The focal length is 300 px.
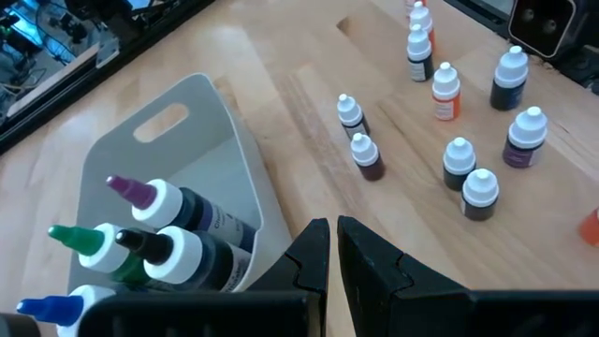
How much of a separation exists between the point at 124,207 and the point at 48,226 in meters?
0.203

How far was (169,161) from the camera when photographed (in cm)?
32.1

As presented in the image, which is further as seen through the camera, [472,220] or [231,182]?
[231,182]

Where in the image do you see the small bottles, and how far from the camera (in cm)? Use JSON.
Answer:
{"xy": [459, 163], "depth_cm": 17.8}

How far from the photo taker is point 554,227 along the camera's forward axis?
0.571ft

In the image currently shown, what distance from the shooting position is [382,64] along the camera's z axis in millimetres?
289

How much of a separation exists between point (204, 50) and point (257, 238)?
1.241 ft

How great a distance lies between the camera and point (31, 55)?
352.1cm

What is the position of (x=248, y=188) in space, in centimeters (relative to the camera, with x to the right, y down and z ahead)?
(-4.9, 1.5, 28.0)

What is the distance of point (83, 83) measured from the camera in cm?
53.7

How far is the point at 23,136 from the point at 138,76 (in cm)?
28.4

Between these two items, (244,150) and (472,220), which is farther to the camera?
(244,150)

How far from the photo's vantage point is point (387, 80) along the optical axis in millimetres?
277

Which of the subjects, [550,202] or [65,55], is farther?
[65,55]

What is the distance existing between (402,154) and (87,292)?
0.221 meters

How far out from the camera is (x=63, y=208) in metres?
0.398

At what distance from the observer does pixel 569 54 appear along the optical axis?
0.684ft

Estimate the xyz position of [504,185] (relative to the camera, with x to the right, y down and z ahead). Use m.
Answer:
(0.131, 0.009, 0.195)
